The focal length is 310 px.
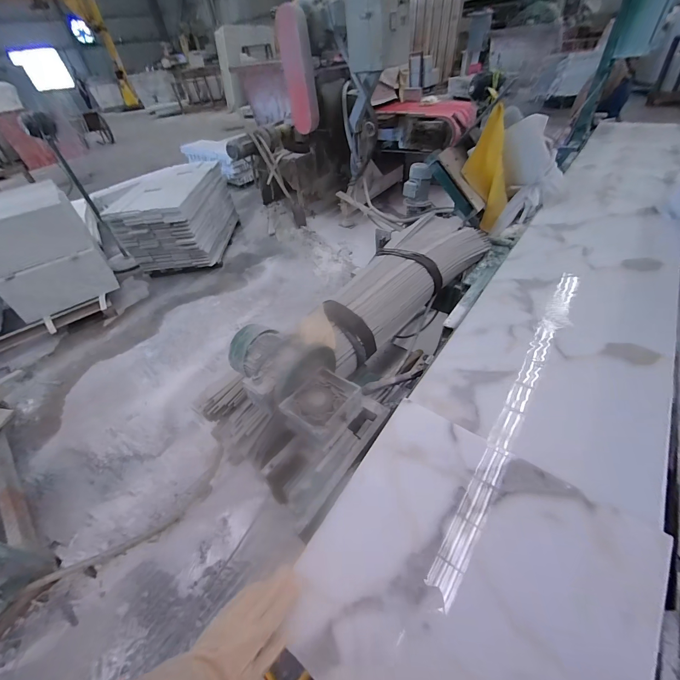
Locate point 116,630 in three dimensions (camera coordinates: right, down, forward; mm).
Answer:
(-773, 1007, 1068)

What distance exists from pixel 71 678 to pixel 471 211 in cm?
229.0

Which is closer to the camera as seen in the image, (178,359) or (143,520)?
(143,520)

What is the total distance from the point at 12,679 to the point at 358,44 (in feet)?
11.276

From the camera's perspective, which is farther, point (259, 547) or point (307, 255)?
point (307, 255)

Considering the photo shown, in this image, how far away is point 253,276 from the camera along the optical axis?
2.505m

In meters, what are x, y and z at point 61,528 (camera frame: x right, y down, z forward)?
(-1.171, 0.791, 1.296)

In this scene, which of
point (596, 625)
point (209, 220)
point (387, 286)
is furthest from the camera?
point (209, 220)

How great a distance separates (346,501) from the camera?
0.568 m

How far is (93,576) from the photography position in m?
1.155

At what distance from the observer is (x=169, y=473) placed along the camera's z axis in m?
1.437

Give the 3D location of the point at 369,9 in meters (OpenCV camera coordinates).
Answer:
(0.174, -1.969, 1.833)

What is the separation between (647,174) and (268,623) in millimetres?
2180

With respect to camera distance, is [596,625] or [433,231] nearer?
[596,625]

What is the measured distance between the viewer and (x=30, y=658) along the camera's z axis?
1.037 meters

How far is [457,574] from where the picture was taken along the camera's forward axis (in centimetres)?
48.4

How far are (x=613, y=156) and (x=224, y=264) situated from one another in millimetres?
2629

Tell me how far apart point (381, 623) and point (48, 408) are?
2158 millimetres

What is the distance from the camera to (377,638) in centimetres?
45.6

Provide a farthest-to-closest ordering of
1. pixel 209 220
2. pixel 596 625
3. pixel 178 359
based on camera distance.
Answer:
pixel 209 220 → pixel 178 359 → pixel 596 625

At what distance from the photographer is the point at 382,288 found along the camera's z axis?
42.51 inches

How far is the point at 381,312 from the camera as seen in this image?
1084 mm

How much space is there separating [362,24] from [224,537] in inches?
114.50
